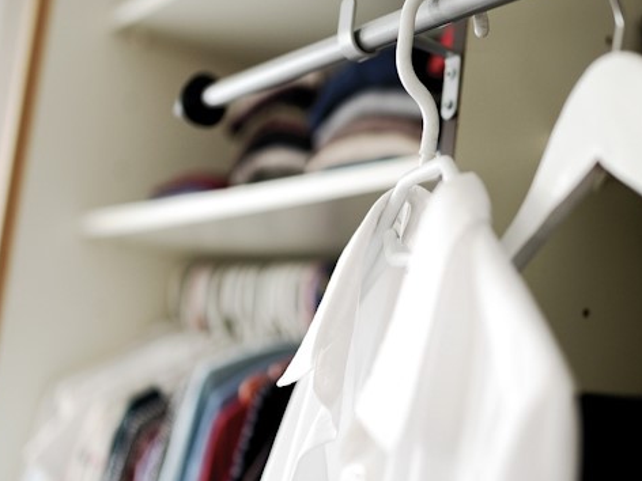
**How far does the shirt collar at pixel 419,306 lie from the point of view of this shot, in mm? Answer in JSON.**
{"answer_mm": 433}

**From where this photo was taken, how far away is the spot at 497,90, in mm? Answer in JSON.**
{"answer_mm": 613}

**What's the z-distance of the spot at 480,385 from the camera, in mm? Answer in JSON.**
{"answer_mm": 426}

